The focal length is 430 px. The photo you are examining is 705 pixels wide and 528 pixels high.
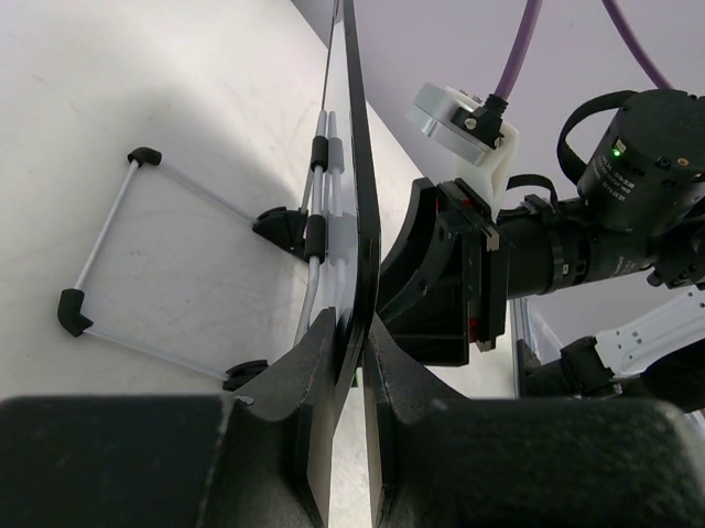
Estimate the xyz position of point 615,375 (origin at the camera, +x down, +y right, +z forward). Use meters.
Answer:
(0.145, 0.360, 0.591)

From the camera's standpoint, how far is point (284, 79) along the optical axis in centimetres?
56.8

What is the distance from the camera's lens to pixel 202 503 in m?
0.029

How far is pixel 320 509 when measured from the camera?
0.072m

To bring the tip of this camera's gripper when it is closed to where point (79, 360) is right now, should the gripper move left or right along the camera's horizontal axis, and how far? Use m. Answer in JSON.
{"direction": "left", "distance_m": 0.141}

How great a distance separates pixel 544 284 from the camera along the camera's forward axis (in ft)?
0.844

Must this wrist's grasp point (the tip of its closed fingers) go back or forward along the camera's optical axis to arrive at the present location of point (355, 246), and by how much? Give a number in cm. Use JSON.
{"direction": "back", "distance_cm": 2.4}

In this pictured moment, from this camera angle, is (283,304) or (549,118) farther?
(549,118)

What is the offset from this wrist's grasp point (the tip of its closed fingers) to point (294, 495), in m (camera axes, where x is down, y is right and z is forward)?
(0.013, -0.007, -0.091)

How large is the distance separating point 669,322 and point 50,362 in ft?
2.031

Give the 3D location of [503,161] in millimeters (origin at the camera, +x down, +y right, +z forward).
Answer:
(-58, 79, 229)

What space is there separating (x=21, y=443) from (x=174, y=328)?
0.845 feet

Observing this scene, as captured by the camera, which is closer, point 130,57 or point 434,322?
point 434,322

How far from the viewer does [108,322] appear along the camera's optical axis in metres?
0.242

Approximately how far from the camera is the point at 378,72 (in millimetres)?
820

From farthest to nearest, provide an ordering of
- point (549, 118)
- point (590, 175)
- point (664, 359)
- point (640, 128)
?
point (549, 118)
point (664, 359)
point (590, 175)
point (640, 128)

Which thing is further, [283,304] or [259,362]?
[283,304]

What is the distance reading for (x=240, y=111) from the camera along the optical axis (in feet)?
1.473

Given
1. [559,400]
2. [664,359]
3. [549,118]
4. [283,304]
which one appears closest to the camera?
[559,400]

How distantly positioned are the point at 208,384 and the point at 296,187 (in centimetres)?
25.0

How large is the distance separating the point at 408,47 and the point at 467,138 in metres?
0.659

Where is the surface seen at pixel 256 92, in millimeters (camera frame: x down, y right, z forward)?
(-204, -114, 494)

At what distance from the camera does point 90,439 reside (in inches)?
1.25

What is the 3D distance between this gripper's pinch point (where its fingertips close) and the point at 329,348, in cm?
4.0

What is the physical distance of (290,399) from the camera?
0.076 metres

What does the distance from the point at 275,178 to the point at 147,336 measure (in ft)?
0.753

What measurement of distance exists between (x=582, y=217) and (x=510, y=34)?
2.050ft
